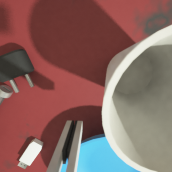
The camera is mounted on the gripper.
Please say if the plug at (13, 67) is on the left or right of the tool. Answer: left
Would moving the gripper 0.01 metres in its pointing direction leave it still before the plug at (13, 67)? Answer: yep
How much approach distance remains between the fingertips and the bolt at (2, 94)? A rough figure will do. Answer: Roughly 0.03 metres ahead of the tips.
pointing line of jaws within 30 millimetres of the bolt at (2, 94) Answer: nope
